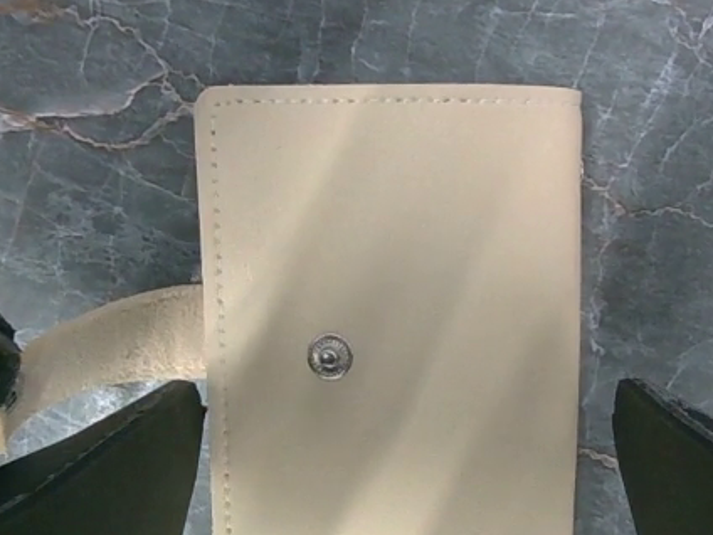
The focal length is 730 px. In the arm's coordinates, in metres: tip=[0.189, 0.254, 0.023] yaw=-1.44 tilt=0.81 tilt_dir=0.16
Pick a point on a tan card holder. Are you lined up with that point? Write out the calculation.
Tan card holder: pixel (384, 327)
Going straight down, the gripper lands at: (407, 395)
Error right in the picture: about -0.004 m
Error up in the picture: about 0.015 m
Picture right, in the arm's axes = (cos(yaw), sin(yaw)) = (cos(-1.44), sin(-1.44)) = (0.130, -0.991)
Picture up, in the arm's axes = (-sin(yaw), cos(yaw)) = (0.991, 0.130)
Move = error right * picture right + error up * picture up = -0.004 * (0.130, -0.991) + 0.015 * (0.991, 0.130) = (0.014, 0.006) m
New position = tip + move = (0.189, 0.254) + (0.014, 0.006) = (0.203, 0.260) m
Distance to move = sqrt(0.014^2 + 0.006^2) = 0.015 m
Lined up (within 0.02 m)? 0.015 < 0.02, so yes
